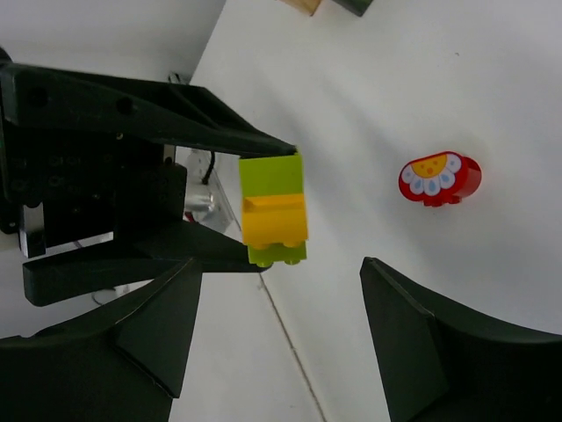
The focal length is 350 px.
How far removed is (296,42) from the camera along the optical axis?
19.07 inches

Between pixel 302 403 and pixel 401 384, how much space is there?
394 millimetres

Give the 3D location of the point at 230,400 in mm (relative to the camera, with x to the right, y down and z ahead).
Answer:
(-93, 303, 562)

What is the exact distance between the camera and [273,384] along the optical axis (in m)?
0.486

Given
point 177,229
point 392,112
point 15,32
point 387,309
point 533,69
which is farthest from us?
point 15,32

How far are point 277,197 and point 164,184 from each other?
3.48 inches

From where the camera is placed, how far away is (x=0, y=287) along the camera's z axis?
1.107m

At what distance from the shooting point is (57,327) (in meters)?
0.078

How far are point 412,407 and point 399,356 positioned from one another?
0.046ft

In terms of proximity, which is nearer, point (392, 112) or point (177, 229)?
point (177, 229)

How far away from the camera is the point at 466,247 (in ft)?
1.008

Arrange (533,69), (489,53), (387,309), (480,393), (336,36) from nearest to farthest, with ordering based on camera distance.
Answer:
(480,393) < (387,309) < (533,69) < (489,53) < (336,36)

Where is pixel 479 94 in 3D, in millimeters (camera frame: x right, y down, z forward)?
(170, -107, 304)

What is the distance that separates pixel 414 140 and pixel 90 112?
29.4cm

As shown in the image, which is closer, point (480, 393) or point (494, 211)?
point (480, 393)

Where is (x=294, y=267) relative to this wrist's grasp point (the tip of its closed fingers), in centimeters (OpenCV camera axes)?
(1.3, 4.9, 32.1)

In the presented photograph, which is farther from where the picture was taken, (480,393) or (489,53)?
(489,53)

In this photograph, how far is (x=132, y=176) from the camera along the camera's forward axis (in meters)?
0.199

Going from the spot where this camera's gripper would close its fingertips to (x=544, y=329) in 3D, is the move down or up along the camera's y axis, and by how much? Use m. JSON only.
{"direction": "down", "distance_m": 0.066}

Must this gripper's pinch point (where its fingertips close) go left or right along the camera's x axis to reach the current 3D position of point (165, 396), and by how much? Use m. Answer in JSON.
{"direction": "left", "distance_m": 0.034}

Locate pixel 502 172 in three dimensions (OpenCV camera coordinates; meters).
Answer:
(0.181, -0.036, 0.288)

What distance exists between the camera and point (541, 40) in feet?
0.889

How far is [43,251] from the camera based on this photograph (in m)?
0.179

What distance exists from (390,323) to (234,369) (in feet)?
1.661

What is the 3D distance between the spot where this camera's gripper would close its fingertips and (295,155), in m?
0.057

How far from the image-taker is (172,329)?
11.0 cm

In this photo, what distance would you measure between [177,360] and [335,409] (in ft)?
1.173
